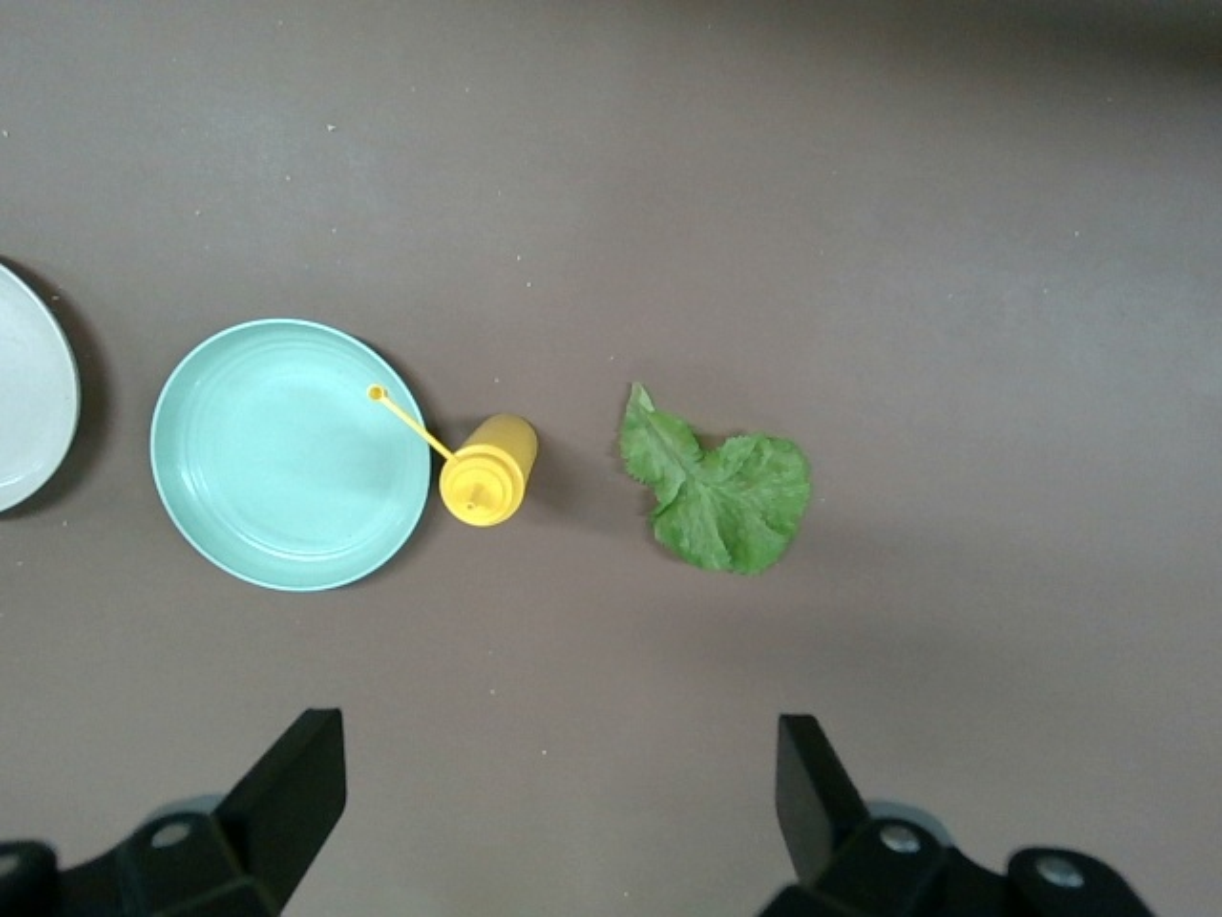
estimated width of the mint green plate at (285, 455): 174mm
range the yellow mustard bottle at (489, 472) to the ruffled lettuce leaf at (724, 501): 217mm
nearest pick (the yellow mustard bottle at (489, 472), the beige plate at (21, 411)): the yellow mustard bottle
